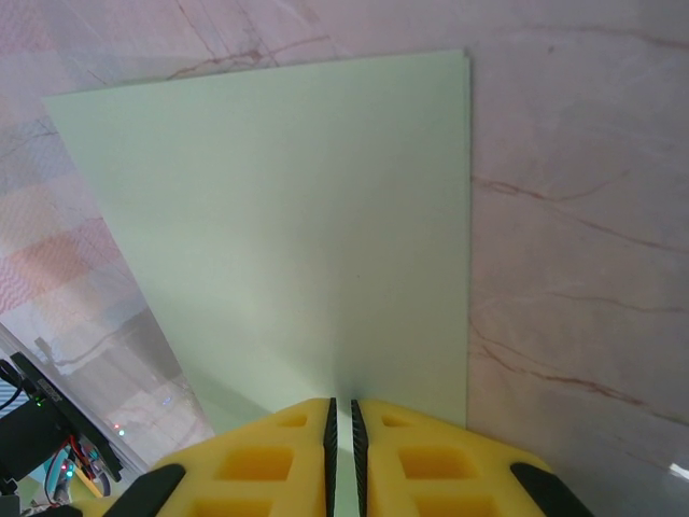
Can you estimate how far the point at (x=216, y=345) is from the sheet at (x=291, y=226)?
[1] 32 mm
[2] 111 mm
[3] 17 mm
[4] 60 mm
[4] 60 mm

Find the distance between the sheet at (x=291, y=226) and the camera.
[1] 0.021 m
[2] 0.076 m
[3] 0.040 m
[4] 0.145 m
[2] 0.076 m

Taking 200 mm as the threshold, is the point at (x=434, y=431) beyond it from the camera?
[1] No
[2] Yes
[1] No

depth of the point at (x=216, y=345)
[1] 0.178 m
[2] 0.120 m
[2] 0.120 m

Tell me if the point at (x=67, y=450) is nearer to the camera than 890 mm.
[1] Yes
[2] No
[1] Yes

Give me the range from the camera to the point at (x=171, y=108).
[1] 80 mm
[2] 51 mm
[1] 80 mm

